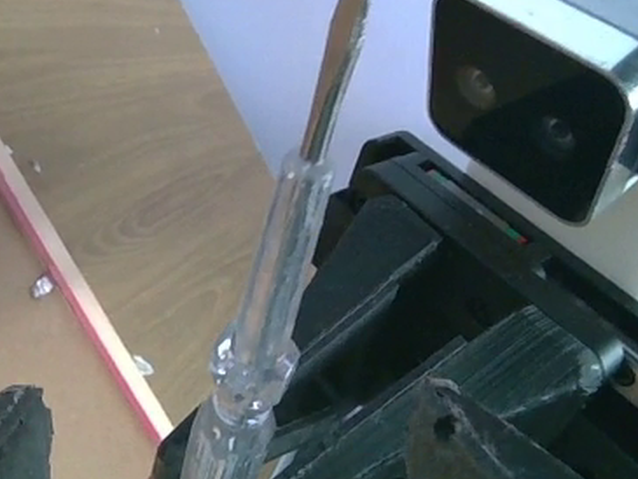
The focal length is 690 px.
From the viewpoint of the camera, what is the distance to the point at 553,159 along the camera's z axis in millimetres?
139

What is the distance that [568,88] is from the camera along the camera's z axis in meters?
0.12

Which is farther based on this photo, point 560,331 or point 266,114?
point 266,114

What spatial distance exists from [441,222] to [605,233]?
38mm

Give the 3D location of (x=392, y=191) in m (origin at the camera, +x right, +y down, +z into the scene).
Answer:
(0.017, -0.012, 0.168)

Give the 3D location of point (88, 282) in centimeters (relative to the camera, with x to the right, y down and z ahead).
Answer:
(-13.4, 2.5, 38.9)

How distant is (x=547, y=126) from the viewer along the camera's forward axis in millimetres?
133

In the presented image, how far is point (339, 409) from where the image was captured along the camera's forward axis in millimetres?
178

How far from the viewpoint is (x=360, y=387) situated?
18.0 cm

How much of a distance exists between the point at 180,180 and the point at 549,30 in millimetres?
439

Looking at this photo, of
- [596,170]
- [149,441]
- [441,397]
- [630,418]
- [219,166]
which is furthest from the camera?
[219,166]

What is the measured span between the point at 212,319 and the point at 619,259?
361 mm

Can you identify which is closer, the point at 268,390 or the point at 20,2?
the point at 268,390

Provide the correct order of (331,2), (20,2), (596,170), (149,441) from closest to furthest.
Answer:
1. (596,170)
2. (149,441)
3. (20,2)
4. (331,2)

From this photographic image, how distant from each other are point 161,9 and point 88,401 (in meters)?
0.41

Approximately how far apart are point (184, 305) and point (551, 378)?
1.174 ft

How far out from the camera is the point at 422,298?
6.67 inches

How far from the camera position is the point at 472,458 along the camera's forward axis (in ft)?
0.27

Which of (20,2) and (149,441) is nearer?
(149,441)

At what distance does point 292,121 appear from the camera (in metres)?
0.73

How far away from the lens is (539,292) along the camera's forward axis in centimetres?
15.4

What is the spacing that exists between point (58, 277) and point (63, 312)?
0.062ft

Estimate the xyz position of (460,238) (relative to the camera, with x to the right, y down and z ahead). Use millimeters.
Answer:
(31, 0, 160)
